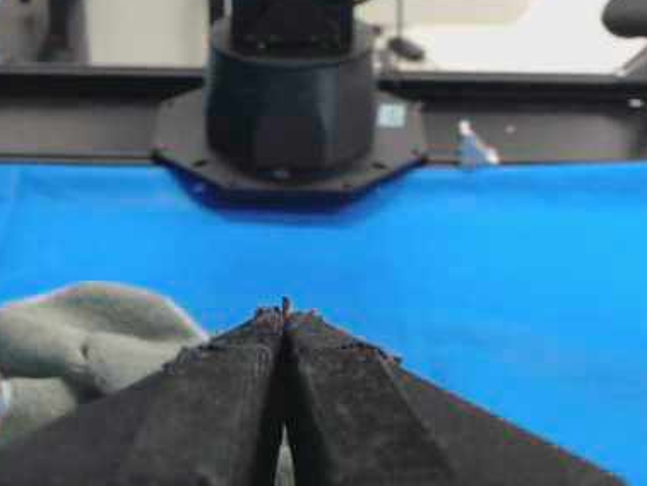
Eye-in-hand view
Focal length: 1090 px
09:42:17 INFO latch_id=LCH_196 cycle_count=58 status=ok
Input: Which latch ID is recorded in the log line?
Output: The latch ID recorded is LCH_196.
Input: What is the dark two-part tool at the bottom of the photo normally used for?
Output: It is used for gripping and picking up objects.
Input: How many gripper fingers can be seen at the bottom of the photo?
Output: Two fingers.
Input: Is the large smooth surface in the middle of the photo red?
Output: No, that surface is blue.
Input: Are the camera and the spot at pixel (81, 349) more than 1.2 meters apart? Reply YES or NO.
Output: NO
